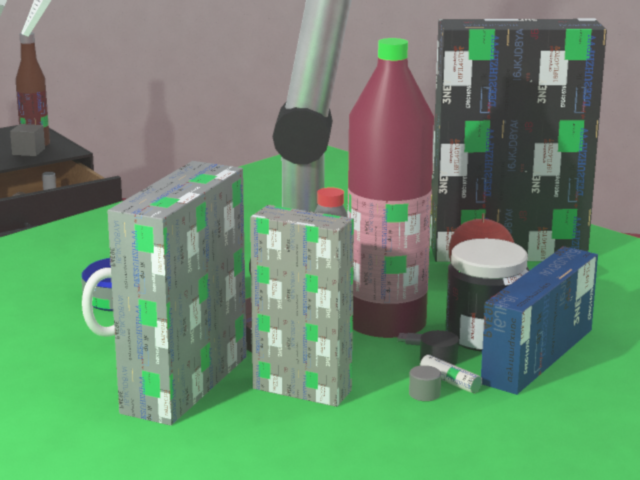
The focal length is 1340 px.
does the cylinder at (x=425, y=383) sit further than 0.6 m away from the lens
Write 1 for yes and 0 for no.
1
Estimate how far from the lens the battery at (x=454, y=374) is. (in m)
Around 1.31 m
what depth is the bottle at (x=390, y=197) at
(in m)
Around 1.37 m
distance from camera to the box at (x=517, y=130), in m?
Around 1.57 m
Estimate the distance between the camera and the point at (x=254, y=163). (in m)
Around 1.98 m
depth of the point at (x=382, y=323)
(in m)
Around 1.42 m
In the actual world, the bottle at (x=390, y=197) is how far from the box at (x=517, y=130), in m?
Around 0.27 m
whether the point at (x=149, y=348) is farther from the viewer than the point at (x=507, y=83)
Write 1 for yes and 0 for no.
0
